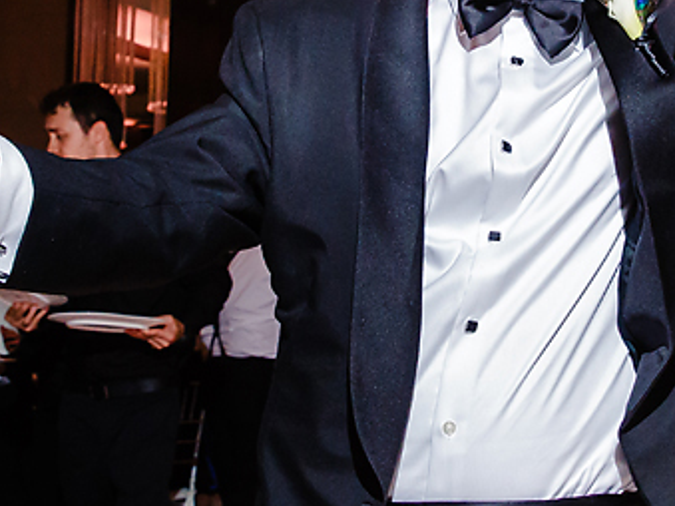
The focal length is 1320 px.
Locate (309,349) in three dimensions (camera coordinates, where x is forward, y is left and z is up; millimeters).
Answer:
(1569, 31, -113)

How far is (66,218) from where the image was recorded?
142 cm

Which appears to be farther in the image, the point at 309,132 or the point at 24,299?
the point at 24,299

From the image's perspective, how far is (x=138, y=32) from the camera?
28.1 ft

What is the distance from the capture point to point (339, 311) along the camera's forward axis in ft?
5.06

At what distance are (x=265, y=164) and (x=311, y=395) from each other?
0.28 meters

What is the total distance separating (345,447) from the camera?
1.54 m

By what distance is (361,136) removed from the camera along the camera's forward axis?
5.18ft

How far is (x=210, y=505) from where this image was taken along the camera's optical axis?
721cm

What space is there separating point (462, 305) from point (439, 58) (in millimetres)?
340

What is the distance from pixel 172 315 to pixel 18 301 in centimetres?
64

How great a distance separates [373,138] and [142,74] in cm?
719

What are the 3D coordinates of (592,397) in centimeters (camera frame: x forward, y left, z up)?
(164, -32, -18)

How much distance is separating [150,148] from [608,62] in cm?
59

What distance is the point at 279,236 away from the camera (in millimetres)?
1577

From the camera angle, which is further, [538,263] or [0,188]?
[538,263]

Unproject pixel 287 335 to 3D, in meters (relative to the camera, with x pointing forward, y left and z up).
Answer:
(1.60, 0.06, -0.10)

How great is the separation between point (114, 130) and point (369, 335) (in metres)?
3.23

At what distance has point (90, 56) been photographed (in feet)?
28.0

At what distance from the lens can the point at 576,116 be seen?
5.61 ft

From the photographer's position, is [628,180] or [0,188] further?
[628,180]

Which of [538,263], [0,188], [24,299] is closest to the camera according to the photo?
[0,188]

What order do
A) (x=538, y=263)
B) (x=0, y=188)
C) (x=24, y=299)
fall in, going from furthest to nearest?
(x=24, y=299), (x=538, y=263), (x=0, y=188)
